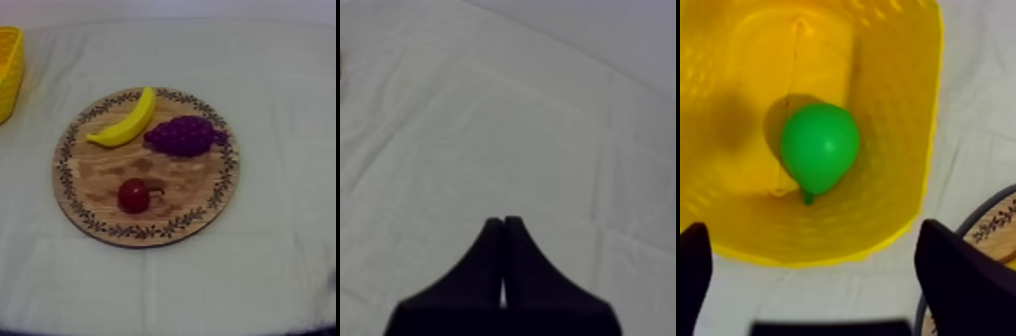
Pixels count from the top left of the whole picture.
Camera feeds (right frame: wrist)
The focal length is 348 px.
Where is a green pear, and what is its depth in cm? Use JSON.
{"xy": [820, 146], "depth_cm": 26.7}
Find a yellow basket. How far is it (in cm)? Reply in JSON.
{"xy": [778, 250], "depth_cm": 23.1}
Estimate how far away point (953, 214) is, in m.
0.367
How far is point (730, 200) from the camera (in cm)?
28.7
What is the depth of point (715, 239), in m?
0.217
